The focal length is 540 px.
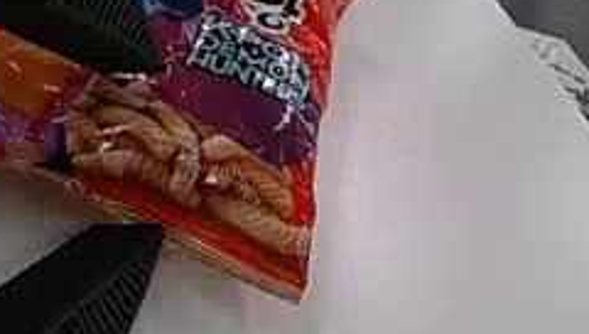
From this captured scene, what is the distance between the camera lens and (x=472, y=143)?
330mm

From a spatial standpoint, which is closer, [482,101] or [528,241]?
[528,241]

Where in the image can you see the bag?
(236, 89)

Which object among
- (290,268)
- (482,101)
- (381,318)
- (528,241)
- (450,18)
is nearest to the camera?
(290,268)

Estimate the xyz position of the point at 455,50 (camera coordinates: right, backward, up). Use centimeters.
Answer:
(12.5, -40.4, 9.1)

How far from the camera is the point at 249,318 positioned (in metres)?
0.197

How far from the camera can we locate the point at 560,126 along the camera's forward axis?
395 millimetres

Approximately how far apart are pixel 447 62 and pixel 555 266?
170 millimetres

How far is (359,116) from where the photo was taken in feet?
0.987

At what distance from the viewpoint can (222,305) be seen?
0.196 m

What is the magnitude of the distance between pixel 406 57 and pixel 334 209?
163 mm

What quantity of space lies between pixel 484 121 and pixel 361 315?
194mm

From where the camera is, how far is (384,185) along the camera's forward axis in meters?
0.272

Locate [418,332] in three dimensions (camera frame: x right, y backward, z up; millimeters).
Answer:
(52, -222, -70)

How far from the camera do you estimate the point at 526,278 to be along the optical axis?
27.0 cm

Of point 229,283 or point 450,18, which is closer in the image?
point 229,283

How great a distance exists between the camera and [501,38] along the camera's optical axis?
1.505 feet

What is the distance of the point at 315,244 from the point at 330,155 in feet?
0.185
